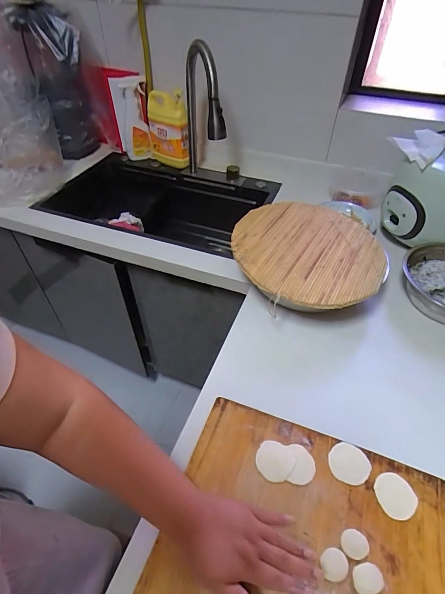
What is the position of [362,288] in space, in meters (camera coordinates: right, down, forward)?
(0.263, -0.017, 0.618)

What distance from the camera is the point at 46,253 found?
1124mm

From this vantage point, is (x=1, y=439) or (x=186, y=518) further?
(x=186, y=518)

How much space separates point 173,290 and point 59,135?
659 millimetres

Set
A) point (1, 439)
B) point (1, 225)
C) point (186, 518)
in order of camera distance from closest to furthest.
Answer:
point (1, 439) < point (186, 518) < point (1, 225)

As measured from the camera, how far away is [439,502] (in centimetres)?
44.5

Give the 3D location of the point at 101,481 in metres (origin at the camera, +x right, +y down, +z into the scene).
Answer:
(-0.132, 0.202, 0.360)

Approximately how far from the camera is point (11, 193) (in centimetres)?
95.0

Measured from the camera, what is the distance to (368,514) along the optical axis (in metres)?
0.436

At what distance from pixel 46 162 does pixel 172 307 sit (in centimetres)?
60.8

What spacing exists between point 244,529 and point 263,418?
16.8 cm

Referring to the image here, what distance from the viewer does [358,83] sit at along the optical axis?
1.041m

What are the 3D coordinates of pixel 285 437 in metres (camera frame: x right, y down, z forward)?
(0.096, 0.216, 0.505)

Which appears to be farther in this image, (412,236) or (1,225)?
(1,225)

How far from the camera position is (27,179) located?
96.4 centimetres

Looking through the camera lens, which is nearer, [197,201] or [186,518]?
[186,518]

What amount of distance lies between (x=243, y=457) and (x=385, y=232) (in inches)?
28.56

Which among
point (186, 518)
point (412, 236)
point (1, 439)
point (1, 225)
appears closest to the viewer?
point (1, 439)

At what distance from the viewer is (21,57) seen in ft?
3.343

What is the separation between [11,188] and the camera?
0.951m

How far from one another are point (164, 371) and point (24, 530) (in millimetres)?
842

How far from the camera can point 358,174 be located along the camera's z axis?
1.073m

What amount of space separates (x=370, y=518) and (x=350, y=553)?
0.170 ft
